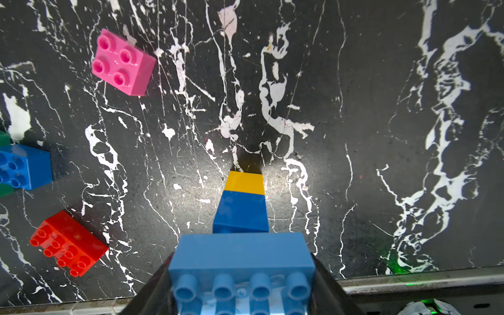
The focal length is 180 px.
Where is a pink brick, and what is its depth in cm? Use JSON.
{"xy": [123, 66], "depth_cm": 13.3}
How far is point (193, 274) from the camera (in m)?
0.070
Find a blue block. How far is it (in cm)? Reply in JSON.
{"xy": [242, 214], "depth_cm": 11.5}
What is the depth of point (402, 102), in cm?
14.7
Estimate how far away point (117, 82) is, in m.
0.134
